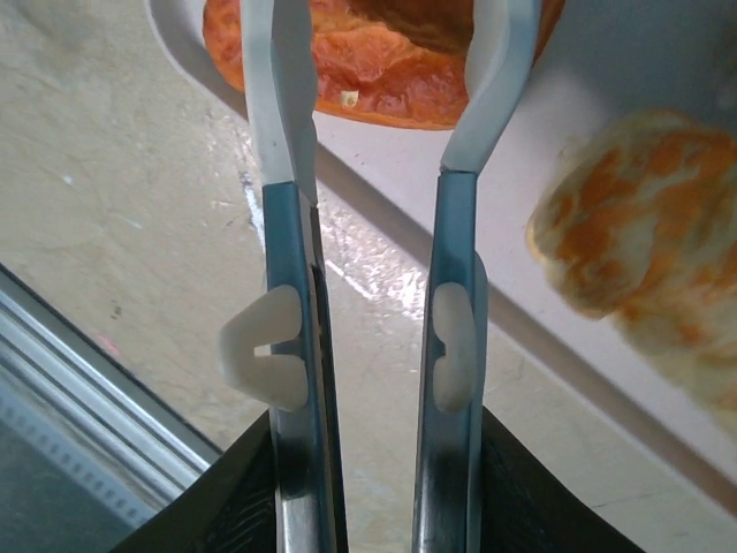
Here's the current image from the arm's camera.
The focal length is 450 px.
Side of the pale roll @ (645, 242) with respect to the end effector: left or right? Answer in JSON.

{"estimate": "right"}

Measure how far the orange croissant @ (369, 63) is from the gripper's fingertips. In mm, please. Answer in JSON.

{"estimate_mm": 105}

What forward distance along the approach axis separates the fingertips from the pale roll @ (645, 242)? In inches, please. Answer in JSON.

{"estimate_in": 1.6}

